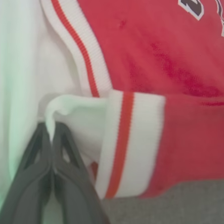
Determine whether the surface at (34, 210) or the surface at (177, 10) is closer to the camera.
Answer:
The surface at (34, 210)
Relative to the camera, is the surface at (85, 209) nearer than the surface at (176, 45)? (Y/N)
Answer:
Y
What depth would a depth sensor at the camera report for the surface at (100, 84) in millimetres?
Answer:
Around 102 millimeters
